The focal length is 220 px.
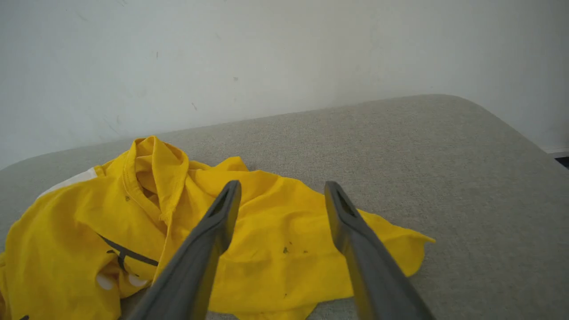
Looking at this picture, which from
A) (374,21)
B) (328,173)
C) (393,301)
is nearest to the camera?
(393,301)

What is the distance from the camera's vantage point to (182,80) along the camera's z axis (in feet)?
1.612

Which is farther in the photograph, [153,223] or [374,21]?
[374,21]

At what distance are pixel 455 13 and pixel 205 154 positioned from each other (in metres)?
0.497

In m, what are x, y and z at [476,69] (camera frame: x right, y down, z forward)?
(0.399, -0.183, 0.433)

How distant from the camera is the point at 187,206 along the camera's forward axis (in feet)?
0.704

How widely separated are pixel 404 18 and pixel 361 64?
104mm

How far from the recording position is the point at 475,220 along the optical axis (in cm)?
18.3

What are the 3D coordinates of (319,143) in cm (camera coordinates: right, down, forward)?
(5.1, -2.1, 30.3)

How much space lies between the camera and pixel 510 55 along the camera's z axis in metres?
0.410

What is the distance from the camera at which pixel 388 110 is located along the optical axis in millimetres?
356

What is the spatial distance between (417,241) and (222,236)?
0.458 feet

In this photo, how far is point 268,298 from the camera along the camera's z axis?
0.497 ft

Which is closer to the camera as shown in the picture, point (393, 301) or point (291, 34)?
point (393, 301)

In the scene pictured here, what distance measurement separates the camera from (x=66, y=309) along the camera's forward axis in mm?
153

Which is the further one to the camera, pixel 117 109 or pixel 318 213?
pixel 117 109

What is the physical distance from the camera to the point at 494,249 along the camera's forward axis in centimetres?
16.2

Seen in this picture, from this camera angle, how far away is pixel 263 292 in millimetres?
153

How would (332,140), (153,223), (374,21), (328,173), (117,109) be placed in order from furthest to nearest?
(117,109) → (374,21) → (332,140) → (328,173) → (153,223)

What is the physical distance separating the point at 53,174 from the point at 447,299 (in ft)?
1.933

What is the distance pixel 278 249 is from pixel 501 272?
16.3 cm

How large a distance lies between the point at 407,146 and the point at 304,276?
0.677ft

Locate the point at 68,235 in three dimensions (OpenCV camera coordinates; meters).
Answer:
(-0.173, 0.062, 0.171)
